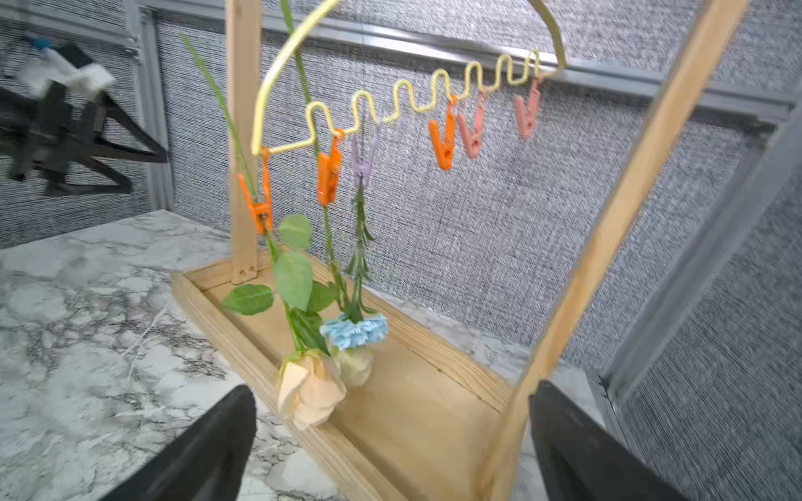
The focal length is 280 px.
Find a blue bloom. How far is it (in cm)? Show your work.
Pixel: (353, 331)
Edge pixels: (323, 336), (387, 323)
Apparent size = sqrt((387 - 323)^2 + (336 - 323)^2) = 65 px
Real size ≈ 7.3 cm
Distance = focal length * real size / apparent size = 280 * 7.3 / 65 = 31.4 cm
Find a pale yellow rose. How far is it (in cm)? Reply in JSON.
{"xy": [356, 365], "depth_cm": 35.5}
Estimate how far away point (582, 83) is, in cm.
40.6
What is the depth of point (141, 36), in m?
0.665
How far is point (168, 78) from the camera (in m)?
0.722
